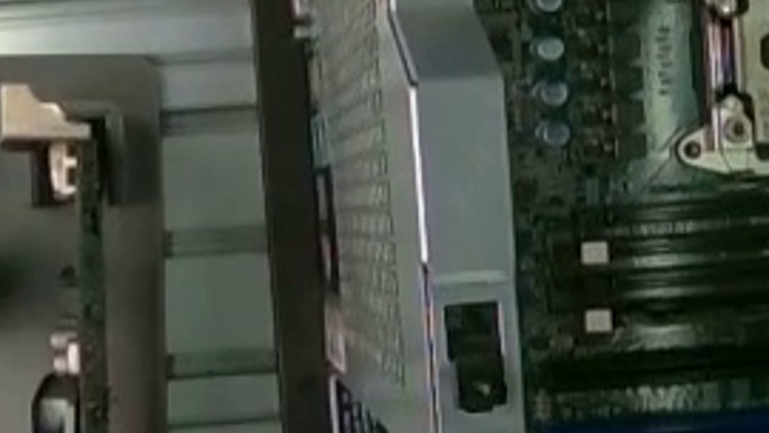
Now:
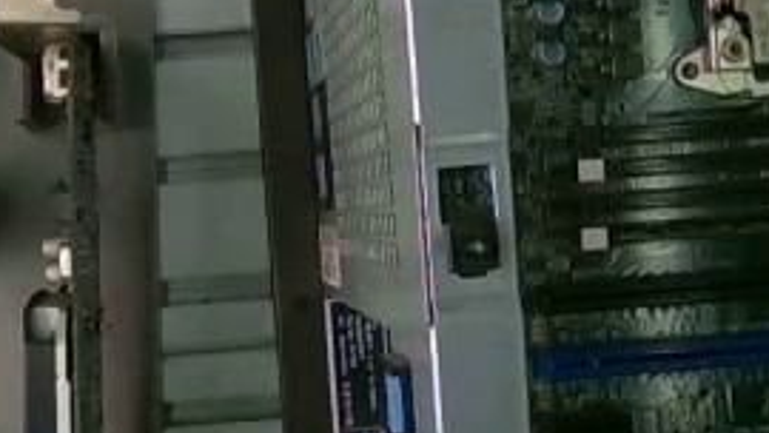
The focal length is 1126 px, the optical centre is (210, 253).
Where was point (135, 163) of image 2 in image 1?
[141, 237]
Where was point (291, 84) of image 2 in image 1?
[296, 161]
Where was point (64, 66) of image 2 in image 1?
[72, 164]
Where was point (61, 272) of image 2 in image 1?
[69, 366]
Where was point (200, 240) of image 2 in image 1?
[205, 311]
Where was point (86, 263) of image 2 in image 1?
[94, 354]
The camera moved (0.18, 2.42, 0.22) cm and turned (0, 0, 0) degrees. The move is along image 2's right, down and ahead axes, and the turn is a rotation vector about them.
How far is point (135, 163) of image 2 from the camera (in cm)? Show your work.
In image 1: (141, 237)
Lens distortion: small
With the camera's turn undone = (141, 237) rotated by (0, 0, 0) degrees = (141, 237)
Shift in y = 237 − 163 = 74 px
Pixels from centre = 237 − 253 = -16 px
Depth = (focal length × move down − pixels from centre × move ahead) ÷ shift = (1126 × 2.42 − (-16) × 0.22) ÷ 74 = (2724.92 − (-3.52)) ÷ 74 = 2728.44 ÷ 74 = 36.9 cm
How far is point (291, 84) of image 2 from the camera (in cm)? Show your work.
In image 1: (296, 161)
Lens distortion: small
With the camera's turn undone = (296, 161) rotated by (0, 0, 0) degrees = (296, 161)
Shift in y = 161 − 84 = 77 px
Pixels from centre = 161 − 253 = -92 px
Depth = (focal length × move down − pixels from centre × move ahead) ÷ shift = (1126 × 2.42 − (-92) × 0.22) ÷ 77 = (2724.92 − (-20.24)) ÷ 77 = 2745.16 ÷ 77 = 35.7 cm
